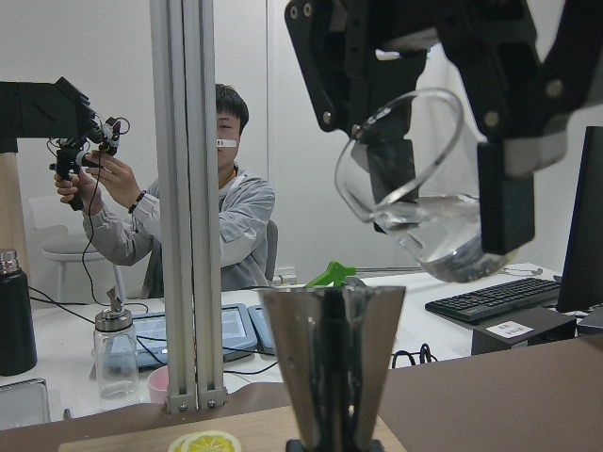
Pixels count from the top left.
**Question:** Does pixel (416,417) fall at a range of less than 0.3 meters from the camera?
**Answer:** No.

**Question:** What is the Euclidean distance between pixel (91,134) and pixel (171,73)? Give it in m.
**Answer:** 0.684 meters.

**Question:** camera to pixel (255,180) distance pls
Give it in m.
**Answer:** 1.359 meters.

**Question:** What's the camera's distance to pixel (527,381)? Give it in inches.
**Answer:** 23.0 inches.

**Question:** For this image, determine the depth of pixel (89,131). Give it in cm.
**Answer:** 101.7 centimeters.

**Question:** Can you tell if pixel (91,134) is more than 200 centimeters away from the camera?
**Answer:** No.

